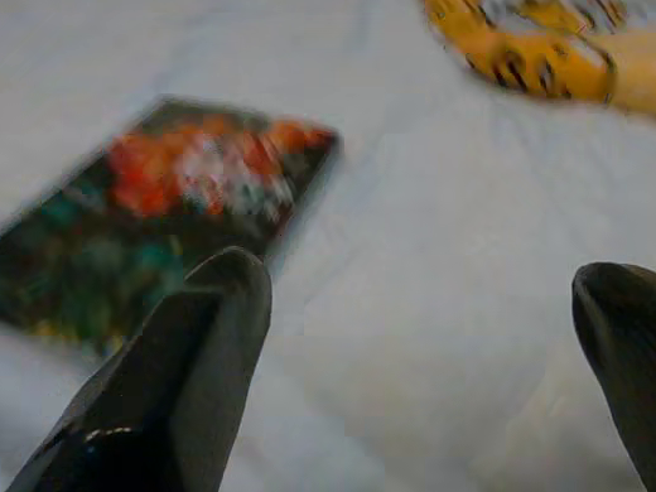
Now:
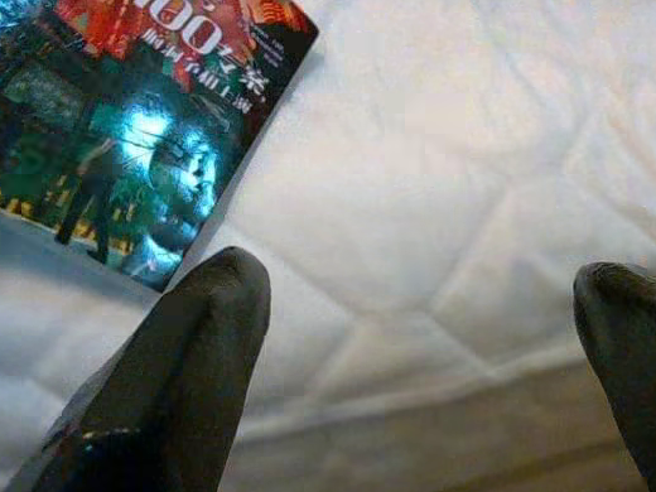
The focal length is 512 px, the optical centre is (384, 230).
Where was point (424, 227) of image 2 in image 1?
[468, 383]
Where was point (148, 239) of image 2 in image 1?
hidden
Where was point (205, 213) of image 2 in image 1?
hidden
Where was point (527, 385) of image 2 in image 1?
out of view
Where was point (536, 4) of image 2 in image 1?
[584, 146]
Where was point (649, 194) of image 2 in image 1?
out of view
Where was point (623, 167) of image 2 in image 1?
out of view
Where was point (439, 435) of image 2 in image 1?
out of view
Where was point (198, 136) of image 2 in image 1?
hidden
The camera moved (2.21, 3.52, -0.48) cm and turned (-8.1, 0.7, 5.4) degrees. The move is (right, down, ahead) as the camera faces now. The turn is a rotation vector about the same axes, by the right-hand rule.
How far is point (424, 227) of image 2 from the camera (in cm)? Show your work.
Same point in image 1: (468, 383)
Lens distortion: small
With the camera's turn undone = (468, 383) rotated by (8.1, -0.7, -5.4) degrees = (469, 299)
Parallax in y = 299 - 227 = 72 px
Pixels from centre = 299 - 230 = 69 px
Depth = (focal length × move down - pixels from centre × move ahead) / parallax = (512 × 3.52 - 69 × (-0.48)) / 72 = (1802.24 - (-33.12)) / 72 = 1835.36 / 72 = 25.5 cm
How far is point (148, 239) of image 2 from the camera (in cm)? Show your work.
Same point in image 1: hidden, so can't triangulate
Depth ≈ 23.4 cm
